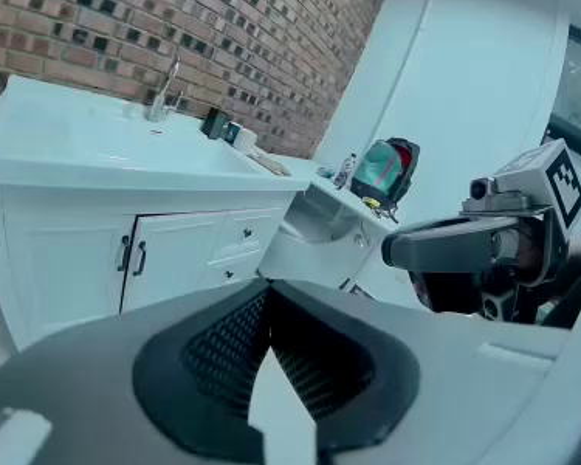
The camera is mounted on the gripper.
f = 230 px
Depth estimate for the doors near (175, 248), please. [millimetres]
Around 664mm.
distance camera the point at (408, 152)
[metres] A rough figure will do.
Approximately 1.16m.
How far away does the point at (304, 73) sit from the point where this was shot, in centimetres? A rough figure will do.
Approximately 118cm.
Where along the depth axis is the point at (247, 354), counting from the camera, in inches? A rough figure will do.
About 4in.
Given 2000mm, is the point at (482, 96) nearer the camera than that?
Yes.
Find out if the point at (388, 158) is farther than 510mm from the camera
Yes.
